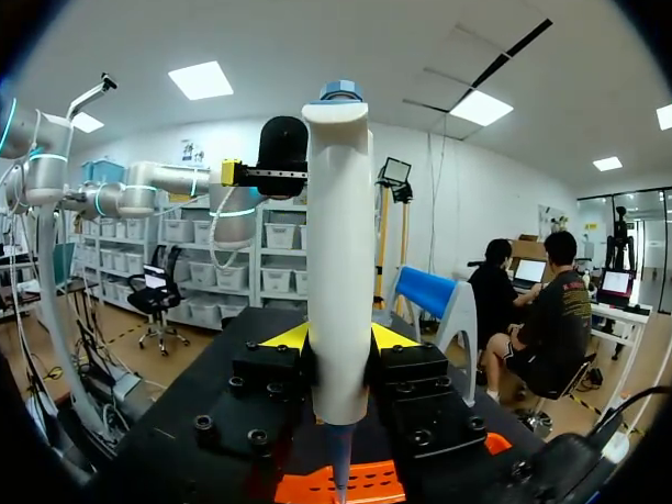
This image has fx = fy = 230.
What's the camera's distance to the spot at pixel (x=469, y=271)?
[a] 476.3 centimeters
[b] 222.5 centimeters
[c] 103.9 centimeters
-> [b] 222.5 centimeters
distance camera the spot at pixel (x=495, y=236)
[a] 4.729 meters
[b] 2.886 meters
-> [b] 2.886 meters
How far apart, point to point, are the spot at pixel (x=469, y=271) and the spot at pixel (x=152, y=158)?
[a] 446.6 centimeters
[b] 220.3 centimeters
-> [a] 446.6 centimeters
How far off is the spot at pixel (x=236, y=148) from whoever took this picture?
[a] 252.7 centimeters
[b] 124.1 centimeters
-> [a] 252.7 centimeters
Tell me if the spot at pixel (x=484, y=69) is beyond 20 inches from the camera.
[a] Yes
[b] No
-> [a] Yes
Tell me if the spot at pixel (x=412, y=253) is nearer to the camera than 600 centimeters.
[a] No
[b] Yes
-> [b] Yes
